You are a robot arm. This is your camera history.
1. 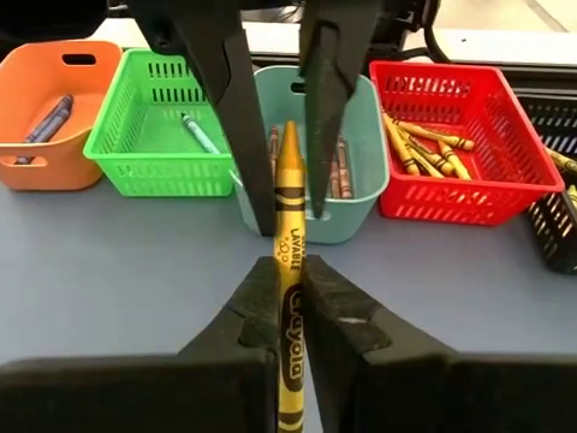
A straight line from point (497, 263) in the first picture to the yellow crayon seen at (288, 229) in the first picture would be 24 centimetres long.
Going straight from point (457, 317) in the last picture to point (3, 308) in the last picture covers 30 centimetres.
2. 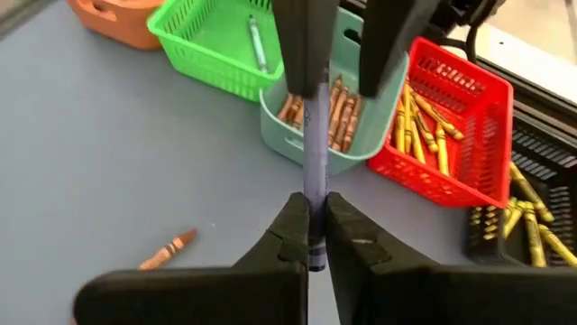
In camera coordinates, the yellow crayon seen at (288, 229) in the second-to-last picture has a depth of 10 centimetres.
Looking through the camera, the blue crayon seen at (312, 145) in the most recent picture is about 10 centimetres away.
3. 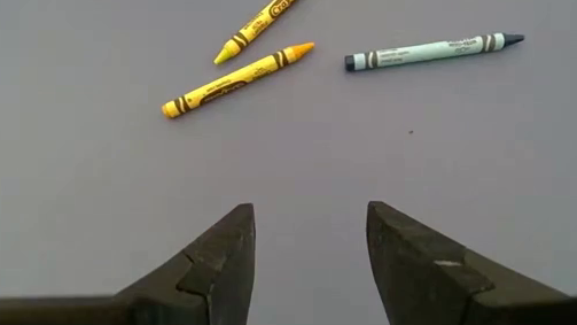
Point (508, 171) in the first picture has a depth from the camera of 32 centimetres.
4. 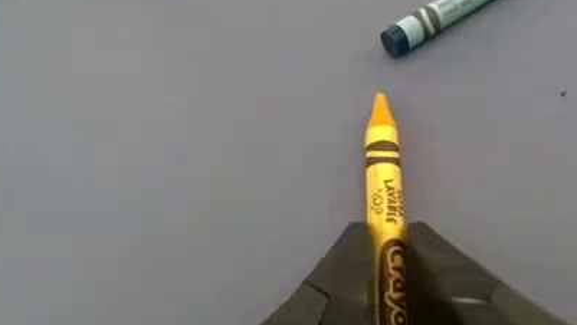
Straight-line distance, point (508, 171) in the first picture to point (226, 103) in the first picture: 28 centimetres.
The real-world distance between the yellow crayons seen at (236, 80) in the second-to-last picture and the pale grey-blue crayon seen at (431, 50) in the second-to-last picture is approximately 10 centimetres.
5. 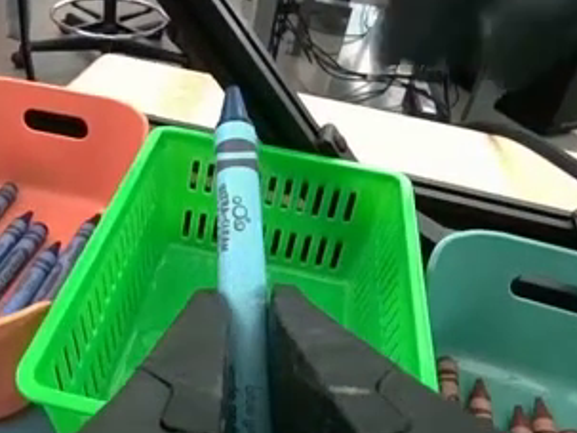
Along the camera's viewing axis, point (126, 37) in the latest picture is 224 centimetres out.
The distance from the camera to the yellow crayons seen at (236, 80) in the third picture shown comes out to 21 centimetres.
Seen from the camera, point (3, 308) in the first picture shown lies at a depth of 24 centimetres.
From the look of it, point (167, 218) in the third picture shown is 19 centimetres from the camera.
